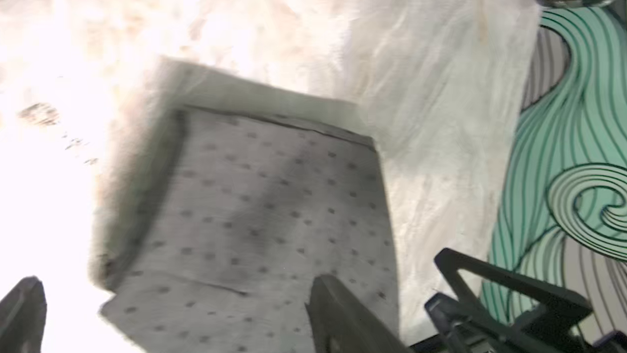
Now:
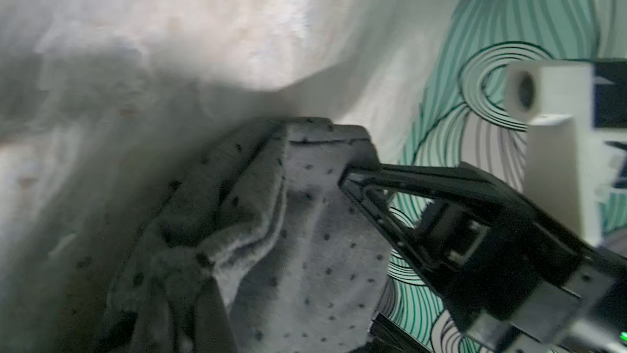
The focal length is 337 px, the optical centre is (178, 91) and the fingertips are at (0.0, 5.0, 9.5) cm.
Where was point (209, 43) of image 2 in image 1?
[277, 47]
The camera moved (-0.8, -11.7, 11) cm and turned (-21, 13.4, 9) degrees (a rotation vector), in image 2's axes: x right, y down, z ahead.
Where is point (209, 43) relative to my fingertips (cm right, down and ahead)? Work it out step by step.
Match in image 1: (277, 47)
Lens distortion: small
Without the rotation = (277, 47) rotated by (21, -13.4, -9) degrees = (183, -98)
Disparity in y = -98 − 43 = -141 px
Pixels from centre = -98 − 91 = -189 px
Depth = (focal length × move down − pixels from centre × move ahead) ÷ disparity = (337 × (-11.7) − (-189) × 11) ÷ (-141) = (-3942.9 − (-2079)) ÷ (-141) = -1863.9 ÷ (-141) = 13.2 cm
Right of the camera = (x − centre x) × depth ÷ focal length = (209 − 178) × 13.2 ÷ 337 = 1.2 cm
Down from the camera = (y − centre y) × depth ÷ focal length = (43 − 91) × 13.2 ÷ 337 = -1.9 cm
Offset = (right, down, depth) − fingertips = (1.2, -1.9, 13.2) − (0.0, 5.0, 9.5) = (1.2, -6.9, 3.7) cm
Is that point where the fingertips would close? no
